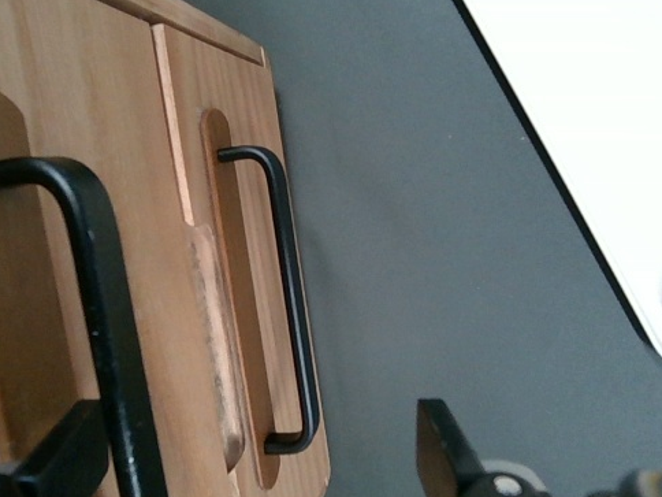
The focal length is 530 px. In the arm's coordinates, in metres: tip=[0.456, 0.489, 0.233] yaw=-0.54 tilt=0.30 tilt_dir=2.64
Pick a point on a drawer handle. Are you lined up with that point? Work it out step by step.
Drawer handle: pixel (81, 196)
Going straight down, the gripper lands at: (377, 252)
Offset right in the picture ≈ -0.037 m
Offset up in the picture ≈ 0.064 m
Picture right, in the arm's axes = (cos(yaw), sin(yaw)) = (cos(-0.54), sin(-0.54)) = (0.858, -0.514)
Picture up, in the arm's axes = (-sin(yaw), cos(yaw)) = (0.514, 0.858)
Move = offset right · picture right + offset up · picture up = -0.037 · (0.858, -0.514) + 0.064 · (0.514, 0.858) = (0.001, 0.074) m
Goal = tip + move = (0.456, 0.489) + (0.001, 0.074) = (0.457, 0.563) m
Length of the move = √(0.001² + 0.074²) = 0.074 m
Lined up (within 0.02 m)? 0.074 ≥ 0.02, so no
